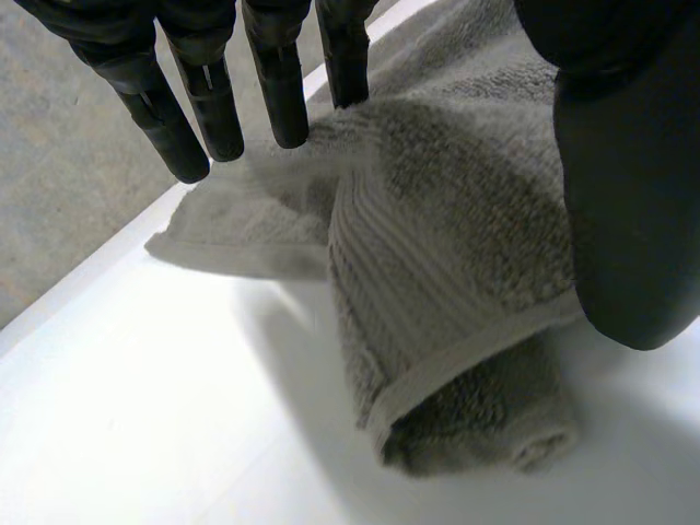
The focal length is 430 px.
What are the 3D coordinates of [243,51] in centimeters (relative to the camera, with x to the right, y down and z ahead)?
(-15.1, -30.1, 60.0)

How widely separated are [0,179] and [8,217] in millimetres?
46

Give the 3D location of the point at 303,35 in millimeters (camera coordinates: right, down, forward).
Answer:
(-70, -342, 631)

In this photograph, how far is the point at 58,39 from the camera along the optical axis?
502 millimetres

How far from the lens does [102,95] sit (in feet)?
1.763

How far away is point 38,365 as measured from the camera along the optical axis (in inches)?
13.85

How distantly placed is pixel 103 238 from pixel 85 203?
0.051m

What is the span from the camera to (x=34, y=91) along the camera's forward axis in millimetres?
505

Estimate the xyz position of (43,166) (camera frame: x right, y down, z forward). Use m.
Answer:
(-0.384, -0.124, 0.530)

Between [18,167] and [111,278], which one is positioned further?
[18,167]

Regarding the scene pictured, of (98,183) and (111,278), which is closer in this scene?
(111,278)

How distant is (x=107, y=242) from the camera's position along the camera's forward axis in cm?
57.7

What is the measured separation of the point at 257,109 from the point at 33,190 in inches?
12.20

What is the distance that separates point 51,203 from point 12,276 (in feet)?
0.350

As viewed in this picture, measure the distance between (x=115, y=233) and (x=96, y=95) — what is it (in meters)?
0.177

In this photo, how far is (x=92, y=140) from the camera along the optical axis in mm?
546

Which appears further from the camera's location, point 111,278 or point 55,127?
point 55,127

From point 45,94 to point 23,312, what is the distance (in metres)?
0.279

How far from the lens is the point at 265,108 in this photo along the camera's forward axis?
0.634 m

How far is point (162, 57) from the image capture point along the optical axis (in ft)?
1.813

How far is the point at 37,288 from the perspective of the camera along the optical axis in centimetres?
56.5
